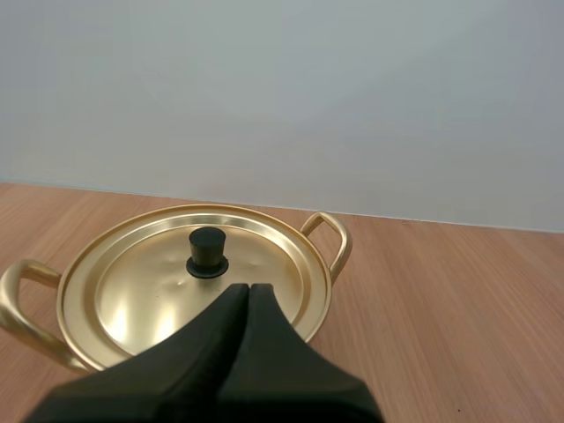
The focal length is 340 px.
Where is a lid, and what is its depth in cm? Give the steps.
Pixel: (132, 288)
Edges: (58, 299), (323, 261)
Size in pixels = √((323 - 58)² + (299 - 261)²) = 268 px
Actual size ≈ 16.6 cm
Depth = focal length × actual size / size in pixels = 340 × 16.6 / 268 = 21.1 cm
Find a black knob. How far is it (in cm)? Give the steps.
Pixel: (208, 263)
Edges: (207, 226), (207, 278)
Size in pixels = 278 - 226 = 52 px
Actual size ≈ 3.2 cm
Depth = focal length × actual size / size in pixels = 340 × 3.2 / 52 = 20.9 cm
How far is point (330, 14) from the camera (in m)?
0.33
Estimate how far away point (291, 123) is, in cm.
38.8
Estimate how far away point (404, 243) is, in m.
0.41
